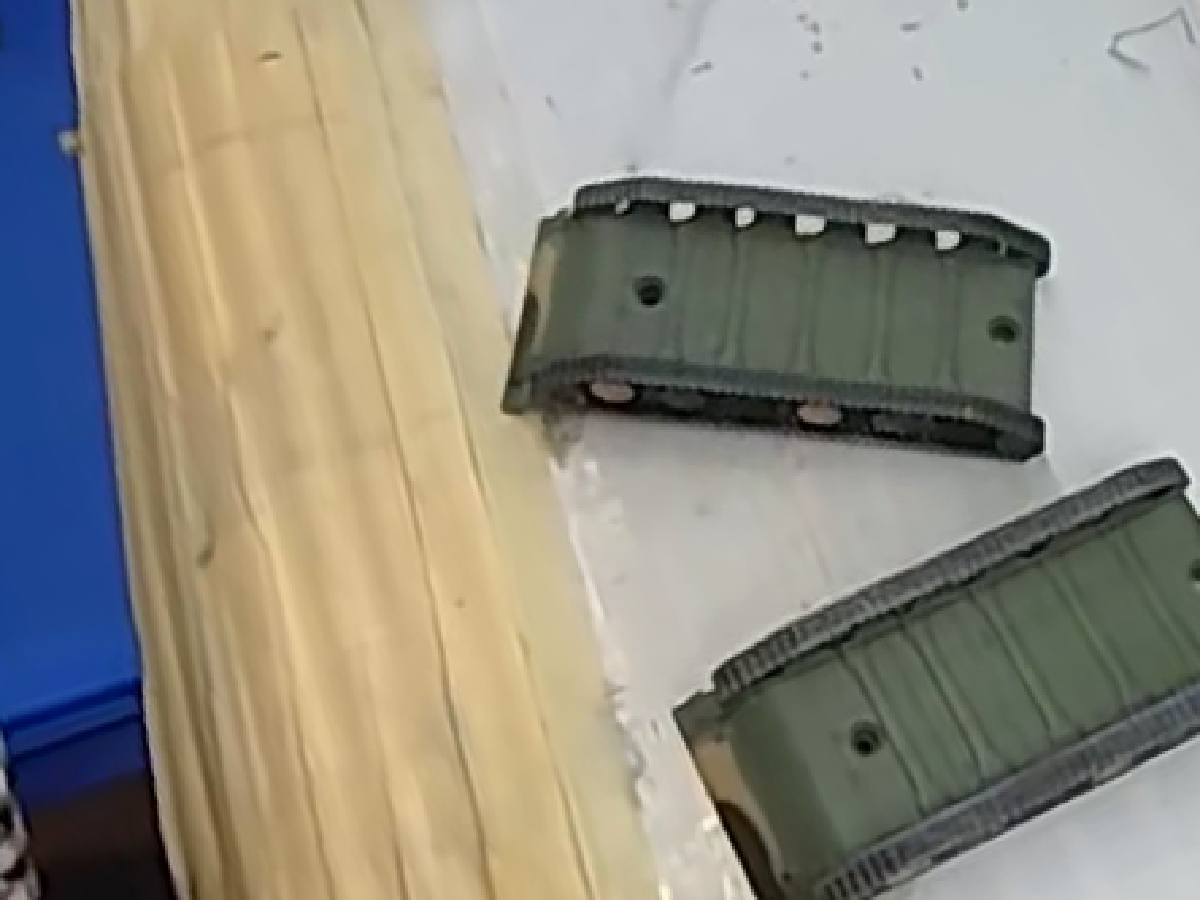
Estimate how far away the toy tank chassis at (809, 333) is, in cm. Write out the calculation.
Endpoints: (523, 288), (1033, 337)
Real span ≈ 9.6 cm
Span in the image = √((1033 - 523)² + (337 - 288)²) = 512 px
Focal length ≈ 1660 px
Depth = focal length × real span / span in the image = 1660 × 9.6 / 512 = 31.1 cm
